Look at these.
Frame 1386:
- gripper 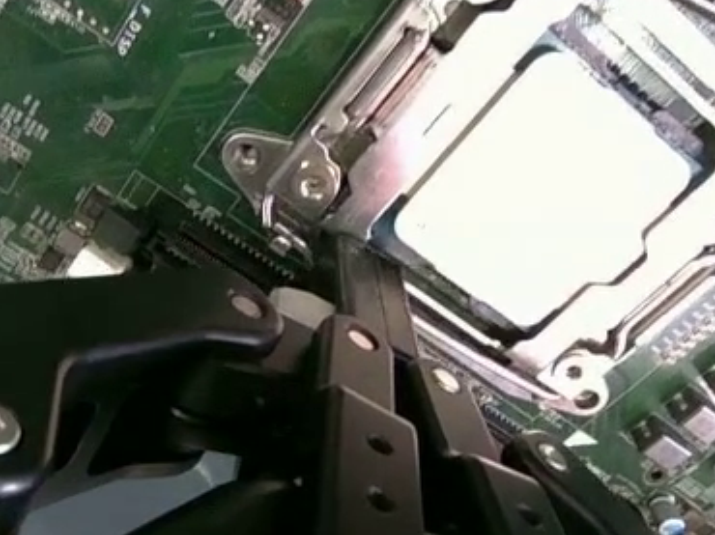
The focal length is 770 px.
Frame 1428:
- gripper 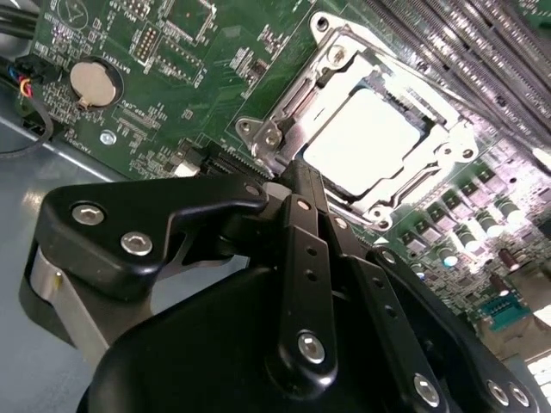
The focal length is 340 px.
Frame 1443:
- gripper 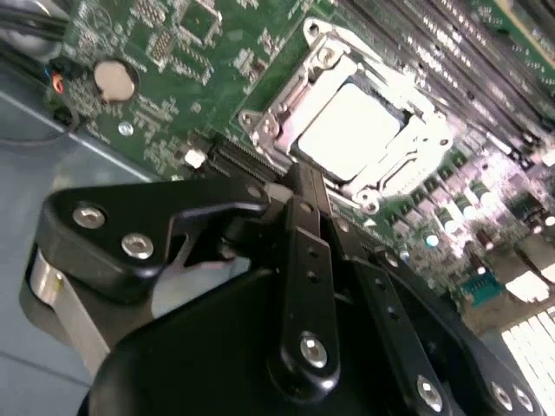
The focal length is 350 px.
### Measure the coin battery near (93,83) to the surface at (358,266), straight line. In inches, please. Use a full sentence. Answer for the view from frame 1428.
Taking depth into account, the coin battery near (93,83) and the surface at (358,266) are 5.4 inches apart.

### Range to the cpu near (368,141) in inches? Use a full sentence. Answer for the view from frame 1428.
The cpu near (368,141) has a depth from the camera of 6.2 inches.

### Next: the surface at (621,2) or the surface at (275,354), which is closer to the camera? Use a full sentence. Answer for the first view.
Between the surface at (621,2) and the surface at (275,354), the lens is nearest to the surface at (275,354).

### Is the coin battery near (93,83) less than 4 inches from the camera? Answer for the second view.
Nope

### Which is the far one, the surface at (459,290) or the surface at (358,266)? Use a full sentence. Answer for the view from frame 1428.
Comparing how far the surface at (459,290) and the surface at (358,266) are from the camera, the farther is the surface at (459,290).

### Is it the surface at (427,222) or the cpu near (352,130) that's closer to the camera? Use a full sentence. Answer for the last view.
Weighing the surface at (427,222) against the cpu near (352,130) for camera distance, the nearer is the cpu near (352,130).

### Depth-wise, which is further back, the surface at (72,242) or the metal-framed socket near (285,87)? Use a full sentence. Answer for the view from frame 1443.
Comparing the surface at (72,242) with the metal-framed socket near (285,87), the object at greater depth is the metal-framed socket near (285,87).

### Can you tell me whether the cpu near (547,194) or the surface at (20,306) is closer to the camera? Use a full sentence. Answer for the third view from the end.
Of the surface at (20,306) and the cpu near (547,194), the one nearer the lens is the surface at (20,306).

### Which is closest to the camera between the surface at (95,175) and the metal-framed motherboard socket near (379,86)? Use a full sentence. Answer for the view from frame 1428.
Of the two, the surface at (95,175) and the metal-framed motherboard socket near (379,86), the one nearest the camera is the metal-framed motherboard socket near (379,86).

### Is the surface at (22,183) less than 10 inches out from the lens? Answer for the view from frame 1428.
Yep

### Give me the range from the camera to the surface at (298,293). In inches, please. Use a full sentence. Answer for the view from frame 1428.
From the lens, the surface at (298,293) is about 2.9 inches away.

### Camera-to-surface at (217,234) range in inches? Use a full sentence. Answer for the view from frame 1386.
The estimated depth of the surface at (217,234) from the camera is 6.0 inches.

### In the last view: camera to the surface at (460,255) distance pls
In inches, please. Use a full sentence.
The surface at (460,255) lies at roughly 9.3 inches from the camera.

